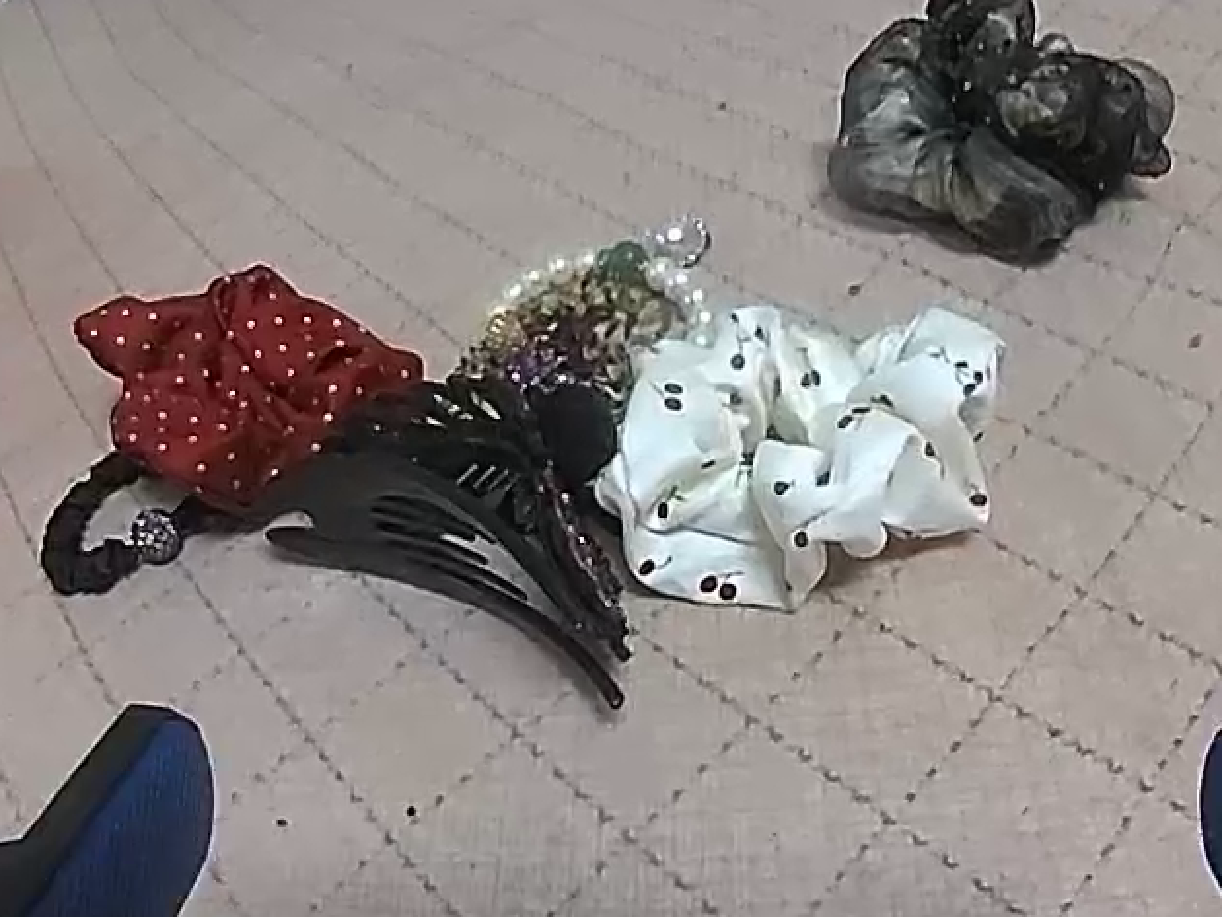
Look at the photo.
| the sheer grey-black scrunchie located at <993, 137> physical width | 8.4 cm |
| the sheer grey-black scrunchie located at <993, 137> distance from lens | 32.5 cm |
